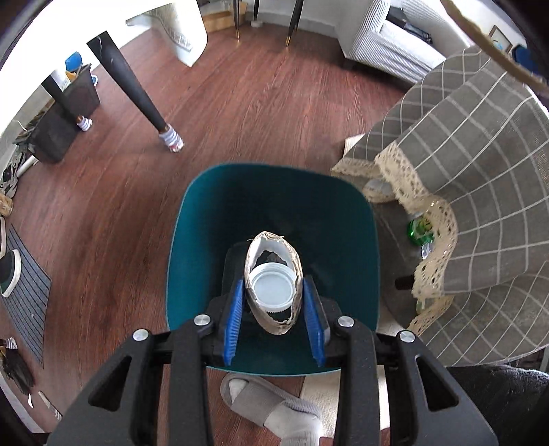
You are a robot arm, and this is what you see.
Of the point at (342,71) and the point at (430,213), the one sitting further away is the point at (342,71).
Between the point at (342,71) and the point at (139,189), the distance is 104.7 cm.
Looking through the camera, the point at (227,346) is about 6.9 cm away.
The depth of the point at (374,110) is 73.2 cm.
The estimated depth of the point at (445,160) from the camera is 15.0 cm.
